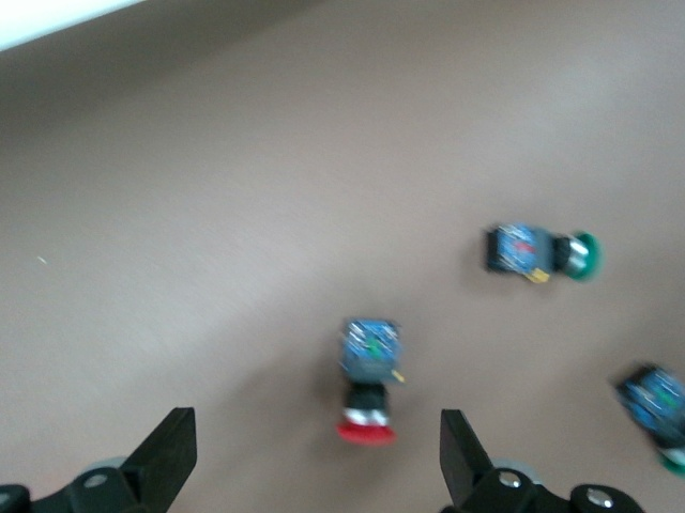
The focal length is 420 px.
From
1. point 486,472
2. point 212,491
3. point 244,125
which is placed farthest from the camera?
point 244,125

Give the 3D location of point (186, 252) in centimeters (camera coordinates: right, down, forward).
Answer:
(-10.9, -0.6, 28.3)

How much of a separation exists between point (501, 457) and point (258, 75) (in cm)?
34.1

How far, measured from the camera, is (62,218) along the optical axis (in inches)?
10.69

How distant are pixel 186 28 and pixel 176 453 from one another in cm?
29.4

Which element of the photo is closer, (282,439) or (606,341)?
(282,439)

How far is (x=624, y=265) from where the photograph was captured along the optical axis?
1.137 ft

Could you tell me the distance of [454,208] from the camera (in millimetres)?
323

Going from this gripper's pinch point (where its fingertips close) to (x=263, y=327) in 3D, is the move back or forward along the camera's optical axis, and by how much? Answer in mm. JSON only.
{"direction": "forward", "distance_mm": 123}

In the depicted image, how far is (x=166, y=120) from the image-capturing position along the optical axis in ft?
0.954

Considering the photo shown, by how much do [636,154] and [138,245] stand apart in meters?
0.412

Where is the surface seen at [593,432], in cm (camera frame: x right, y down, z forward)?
(19.7, 13.6, 32.7)

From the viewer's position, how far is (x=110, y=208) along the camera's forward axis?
0.277m

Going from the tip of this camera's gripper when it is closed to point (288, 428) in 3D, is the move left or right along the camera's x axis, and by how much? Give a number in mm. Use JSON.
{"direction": "left", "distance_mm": 29}

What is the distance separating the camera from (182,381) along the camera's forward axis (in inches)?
10.80

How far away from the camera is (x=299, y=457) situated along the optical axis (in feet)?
0.930

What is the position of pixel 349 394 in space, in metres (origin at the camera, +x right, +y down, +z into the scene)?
(0.002, 0.089, 0.276)

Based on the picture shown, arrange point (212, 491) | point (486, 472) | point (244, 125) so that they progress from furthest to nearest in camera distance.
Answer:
1. point (244, 125)
2. point (212, 491)
3. point (486, 472)

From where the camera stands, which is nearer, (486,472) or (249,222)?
(486,472)

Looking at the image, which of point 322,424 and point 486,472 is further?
point 322,424

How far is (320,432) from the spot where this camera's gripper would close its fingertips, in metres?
0.137

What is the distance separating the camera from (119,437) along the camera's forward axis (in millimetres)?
264

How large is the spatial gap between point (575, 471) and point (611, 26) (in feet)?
1.265

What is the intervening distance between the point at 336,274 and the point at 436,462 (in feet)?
0.513

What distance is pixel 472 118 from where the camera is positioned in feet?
1.100

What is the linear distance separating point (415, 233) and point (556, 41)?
220 mm

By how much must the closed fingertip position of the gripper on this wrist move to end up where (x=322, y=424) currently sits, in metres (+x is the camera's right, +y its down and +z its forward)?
(-0.006, 0.052, 0.125)
